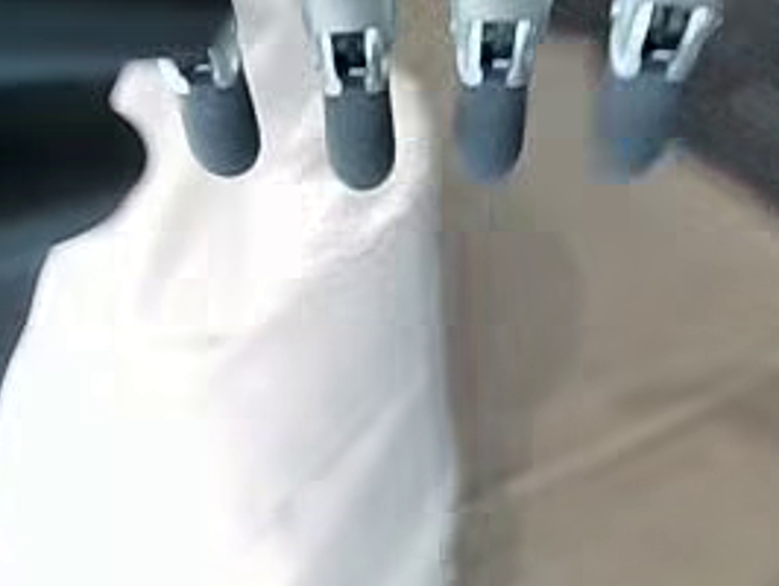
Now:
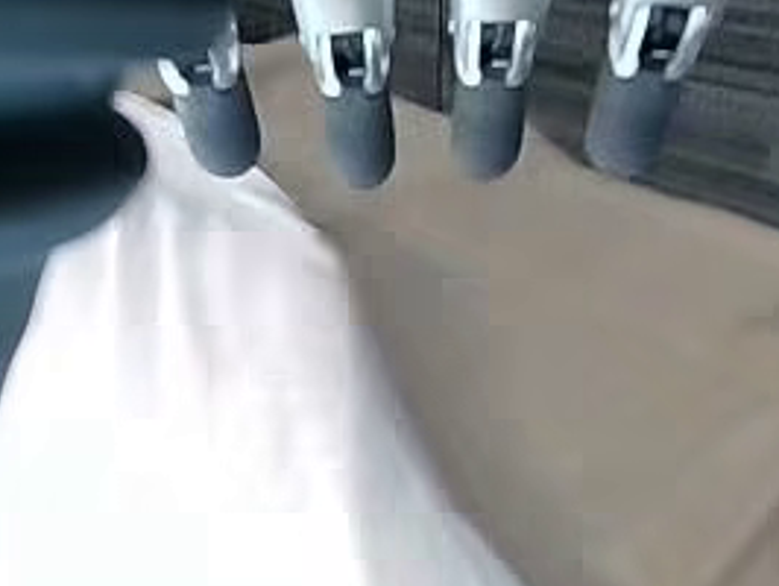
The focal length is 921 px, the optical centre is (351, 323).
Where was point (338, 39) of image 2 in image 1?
on the gripper
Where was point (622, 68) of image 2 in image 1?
on the gripper
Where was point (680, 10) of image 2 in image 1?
on the gripper
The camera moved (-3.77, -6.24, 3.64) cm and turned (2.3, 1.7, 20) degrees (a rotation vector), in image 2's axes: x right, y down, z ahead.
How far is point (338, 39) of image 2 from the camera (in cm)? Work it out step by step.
Same point in image 1: it moves with the camera, so can't triangulate
Depth: about 14.7 cm
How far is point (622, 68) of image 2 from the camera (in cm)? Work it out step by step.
Same point in image 1: it moves with the camera, so can't triangulate
Depth: about 13.8 cm
